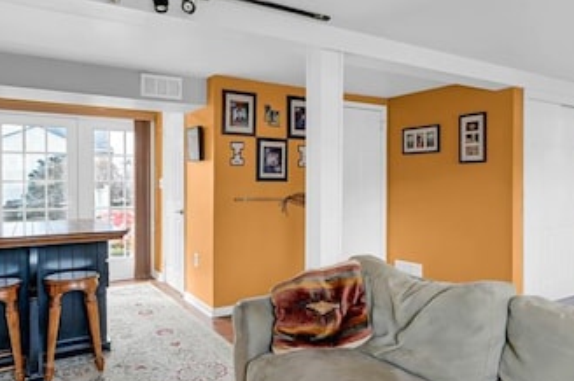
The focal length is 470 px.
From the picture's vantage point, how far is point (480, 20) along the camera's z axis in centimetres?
274

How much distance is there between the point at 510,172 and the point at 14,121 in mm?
5089

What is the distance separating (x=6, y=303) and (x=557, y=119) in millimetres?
4636

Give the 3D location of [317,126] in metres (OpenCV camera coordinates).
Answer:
(0.21, -0.40, 2.97)

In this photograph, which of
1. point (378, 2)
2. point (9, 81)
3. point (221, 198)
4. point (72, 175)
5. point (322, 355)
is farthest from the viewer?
point (72, 175)

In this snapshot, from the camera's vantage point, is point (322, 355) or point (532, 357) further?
point (322, 355)

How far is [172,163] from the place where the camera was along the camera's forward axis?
535 cm

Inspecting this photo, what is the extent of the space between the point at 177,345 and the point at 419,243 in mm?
2563

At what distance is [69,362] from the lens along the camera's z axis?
335 centimetres

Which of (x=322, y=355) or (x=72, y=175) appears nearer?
(x=322, y=355)

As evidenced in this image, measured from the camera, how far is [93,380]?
3035mm

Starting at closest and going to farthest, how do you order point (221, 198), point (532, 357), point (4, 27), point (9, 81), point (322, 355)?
point (532, 357), point (322, 355), point (4, 27), point (9, 81), point (221, 198)

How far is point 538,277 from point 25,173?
17.7 ft

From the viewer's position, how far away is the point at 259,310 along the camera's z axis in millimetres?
2360

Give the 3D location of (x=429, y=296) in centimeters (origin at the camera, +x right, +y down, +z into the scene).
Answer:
(65, 48, 208)

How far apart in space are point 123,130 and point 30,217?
1411 millimetres

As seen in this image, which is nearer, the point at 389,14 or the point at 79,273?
the point at 389,14

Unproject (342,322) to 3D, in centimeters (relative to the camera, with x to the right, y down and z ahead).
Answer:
(28, 64, 228)

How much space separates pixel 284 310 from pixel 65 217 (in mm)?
4097

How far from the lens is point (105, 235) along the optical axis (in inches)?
129

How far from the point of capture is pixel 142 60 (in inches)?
149

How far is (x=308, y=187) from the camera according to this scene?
3030 millimetres

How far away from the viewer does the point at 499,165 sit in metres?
4.02
